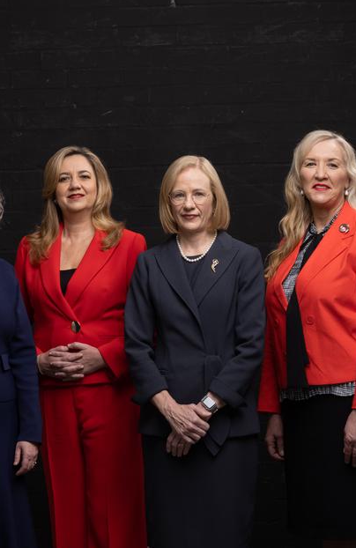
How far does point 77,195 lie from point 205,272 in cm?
56

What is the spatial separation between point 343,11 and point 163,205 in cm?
190

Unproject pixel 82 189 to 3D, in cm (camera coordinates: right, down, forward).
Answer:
(-33, -29, 377)

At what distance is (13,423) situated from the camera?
11.7ft

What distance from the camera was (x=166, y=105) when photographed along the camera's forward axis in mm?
5006

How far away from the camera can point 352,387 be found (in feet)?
11.5

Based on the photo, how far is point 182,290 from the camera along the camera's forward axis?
348 cm

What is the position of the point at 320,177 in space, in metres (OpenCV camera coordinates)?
(0.46, -0.31, 3.62)

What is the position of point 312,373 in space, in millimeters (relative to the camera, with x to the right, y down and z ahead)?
(428, 319, 3516)

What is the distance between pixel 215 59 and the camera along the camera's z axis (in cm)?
503

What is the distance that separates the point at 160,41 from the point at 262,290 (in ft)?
6.17

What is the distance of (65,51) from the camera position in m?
4.98

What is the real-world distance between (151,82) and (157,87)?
0.04 m

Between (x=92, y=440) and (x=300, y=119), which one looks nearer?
(x=92, y=440)

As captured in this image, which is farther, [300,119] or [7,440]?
[300,119]

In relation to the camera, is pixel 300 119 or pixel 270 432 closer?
pixel 270 432

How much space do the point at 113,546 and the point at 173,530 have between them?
34 centimetres

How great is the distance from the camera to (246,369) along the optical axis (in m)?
3.40

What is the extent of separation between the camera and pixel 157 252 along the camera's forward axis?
11.8 ft

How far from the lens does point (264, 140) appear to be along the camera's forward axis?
503cm

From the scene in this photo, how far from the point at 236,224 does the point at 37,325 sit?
1466 millimetres
